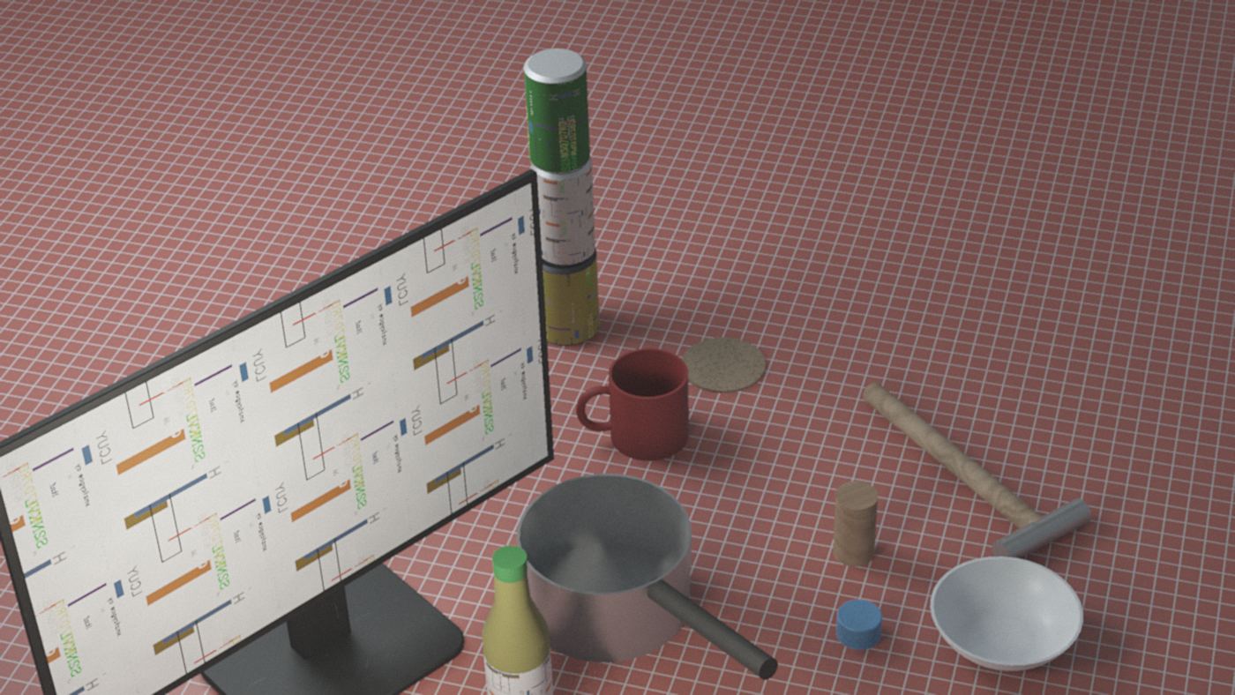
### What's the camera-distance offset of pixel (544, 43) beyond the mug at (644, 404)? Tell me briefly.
Around 0.73 meters, I think.

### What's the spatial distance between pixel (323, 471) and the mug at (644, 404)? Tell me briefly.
Estimated: 0.43 meters.

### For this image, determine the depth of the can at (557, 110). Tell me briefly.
2.32 meters or so.

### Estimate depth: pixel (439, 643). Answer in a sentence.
Pixel (439, 643) sits about 2.14 meters away.

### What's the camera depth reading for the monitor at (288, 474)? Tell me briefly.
Around 1.97 meters.

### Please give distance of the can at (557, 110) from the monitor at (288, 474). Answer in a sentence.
It comes to 0.55 meters.

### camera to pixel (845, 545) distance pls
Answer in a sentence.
It's about 2.21 meters away.

